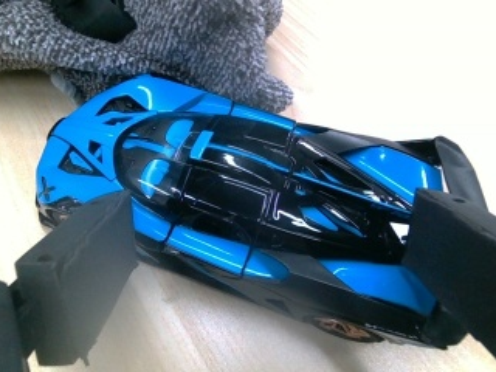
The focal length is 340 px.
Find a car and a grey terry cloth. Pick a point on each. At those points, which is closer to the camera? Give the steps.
Car: at (273, 203), depth ≈ 9.7 cm
Grey terry cloth: at (196, 42), depth ≈ 12.5 cm
Depths: 9.7 < 12.5
Closer to the camera: car
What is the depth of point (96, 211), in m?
0.074
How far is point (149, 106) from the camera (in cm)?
12.7
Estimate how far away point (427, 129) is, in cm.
16.0
